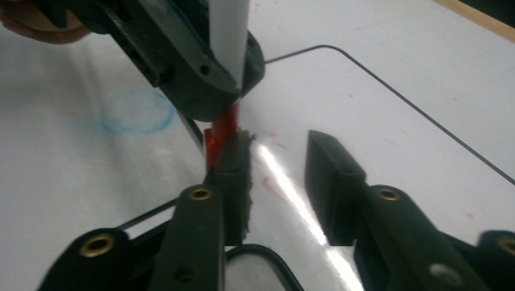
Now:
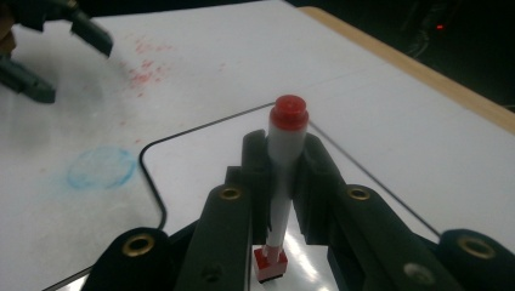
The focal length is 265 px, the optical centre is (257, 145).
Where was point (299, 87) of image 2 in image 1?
[344, 30]
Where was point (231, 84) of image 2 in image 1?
[269, 25]
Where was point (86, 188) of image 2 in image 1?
[124, 133]
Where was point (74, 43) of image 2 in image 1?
out of view
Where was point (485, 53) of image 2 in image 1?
out of view
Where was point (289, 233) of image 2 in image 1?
hidden
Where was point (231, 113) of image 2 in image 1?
[273, 56]
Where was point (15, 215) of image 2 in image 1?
[51, 159]
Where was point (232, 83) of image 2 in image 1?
[271, 24]
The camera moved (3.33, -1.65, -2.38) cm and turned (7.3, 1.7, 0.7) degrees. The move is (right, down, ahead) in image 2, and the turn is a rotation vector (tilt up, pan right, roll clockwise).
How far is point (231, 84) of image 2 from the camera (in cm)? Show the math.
Match in image 1: (269, 25)
Lens distortion: small
Without the rotation = (269, 25) rotated by (-7.3, -1.7, -0.7) degrees = (260, 64)
Parallax in x = 260 - 231 = 29 px
Pixels from centre = 260 - 257 = 3 px
Depth = (focal length * move right - pixels from centre * move ahead) / parallax = (265 * 3.33 - 3 * (-2.38)) / 29 = (882.45 - (-7.14)) / 29 = 889.59 / 29 = 30.7 cm
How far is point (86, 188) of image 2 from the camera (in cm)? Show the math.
Match in image 1: (124, 133)
Lens distortion: small
Without the rotation = (124, 133) rotated by (-7.3, -1.7, -0.7) degrees = (114, 169)
Parallax in x = 114 - 86 = 28 px
Pixels from centre = 114 - 257 = -143 px
Depth = (focal length * move right - pixels from centre * move ahead) / parallax = (265 * 3.33 - (-143) * (-2.38)) / 28 = (882.45 - 340.34) / 28 = 542.11 / 28 = 19.4 cm
